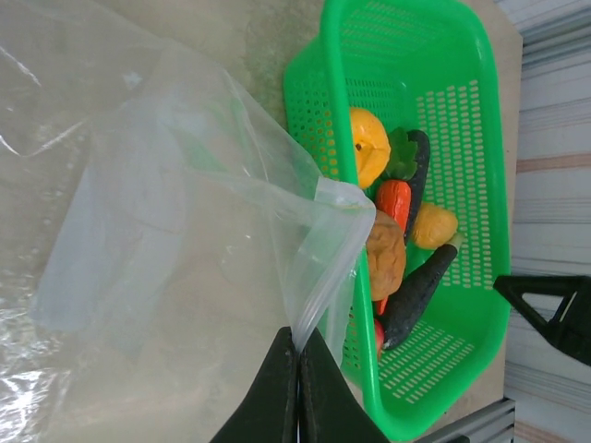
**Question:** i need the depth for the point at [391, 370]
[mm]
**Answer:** 367

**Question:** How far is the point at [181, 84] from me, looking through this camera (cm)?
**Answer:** 27.0

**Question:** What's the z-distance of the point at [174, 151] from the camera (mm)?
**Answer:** 267

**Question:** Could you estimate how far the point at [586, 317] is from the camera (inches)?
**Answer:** 10.9

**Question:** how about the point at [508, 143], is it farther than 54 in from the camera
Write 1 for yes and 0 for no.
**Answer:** 0

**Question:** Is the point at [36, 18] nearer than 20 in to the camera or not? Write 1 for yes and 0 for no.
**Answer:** 1

